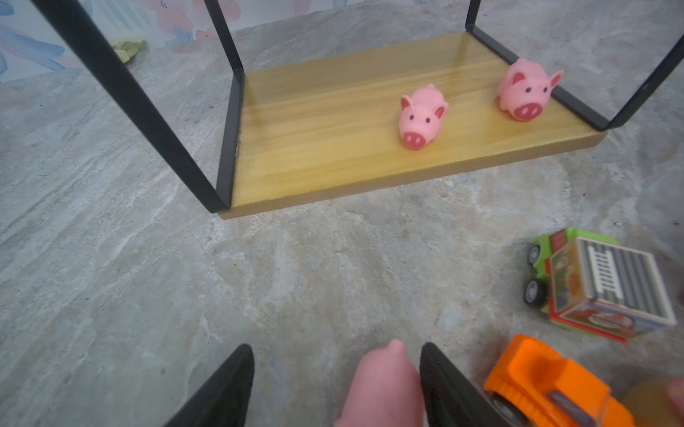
the orange car at pixel (548,384) distance to camera:
84 mm
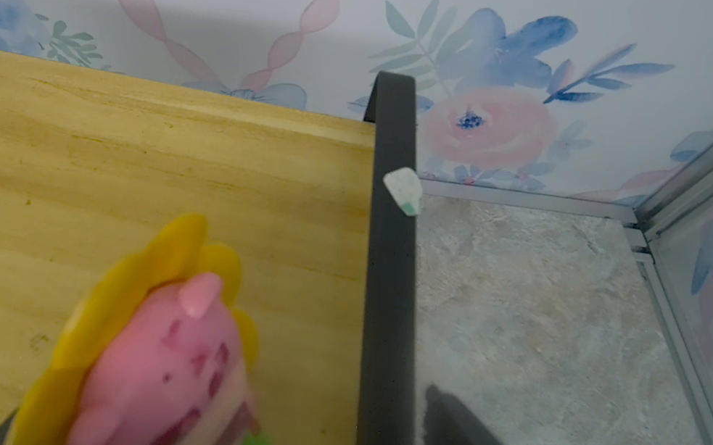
the flower figurine at pixel (162,385) distance to camera:
82 mm
